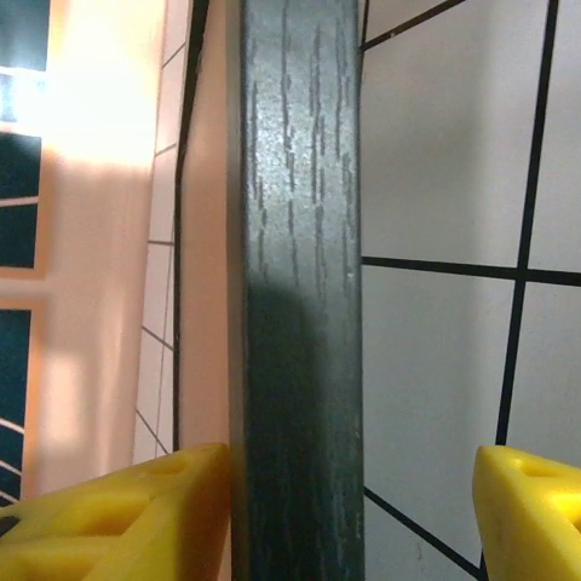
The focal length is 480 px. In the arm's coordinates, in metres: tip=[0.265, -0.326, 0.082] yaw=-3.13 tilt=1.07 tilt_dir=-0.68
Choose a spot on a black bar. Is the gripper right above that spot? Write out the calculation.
Black bar: pixel (297, 462)
Going straight down, the gripper lands at: (556, 434)
Gap right in the image: about 0.022 m, after correcting for the viewing angle (in raw pixels, the point is left of the landing spot)
Gap up in the image: about 0.008 m, after correcting for the viewing angle (in raw pixels, the point is below the landing spot)
Image right, in the arm's axes = (cos(yaw), sin(yaw)) = (cos(-3.13), sin(-3.13)) = (-1.000, -0.012)
Image up, in the arm's axes = (-sin(yaw), cos(yaw)) = (0.012, -1.000)
Move = gap right * image right + gap up * image up = 0.022 * (-1.000, -0.012) + 0.008 * (0.012, -1.000) = (-0.022, -0.008) m
Goal = tip + move = (0.265, -0.326) + (-0.022, -0.008) = (0.243, -0.334) m
Length of the move = sqrt((-0.022)^2 + (-0.008)^2) = 0.023 m
Lined up (within 0.02 m)? 0.023 >= 0.02, so no
